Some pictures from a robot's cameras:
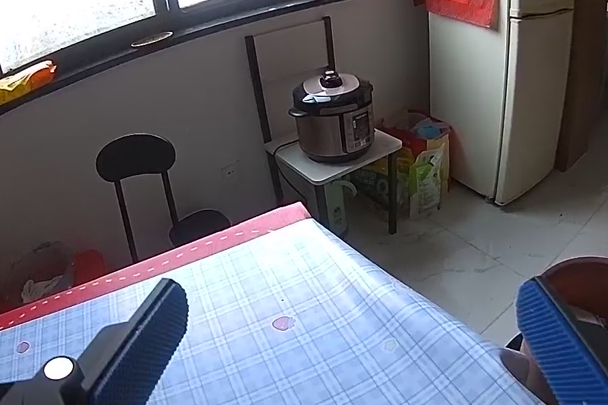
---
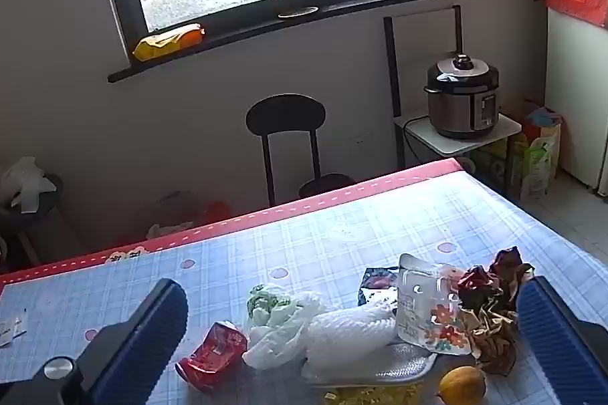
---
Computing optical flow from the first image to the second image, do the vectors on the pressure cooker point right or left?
right
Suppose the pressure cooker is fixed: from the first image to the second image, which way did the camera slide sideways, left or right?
left
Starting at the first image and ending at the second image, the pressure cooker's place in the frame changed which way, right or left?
right
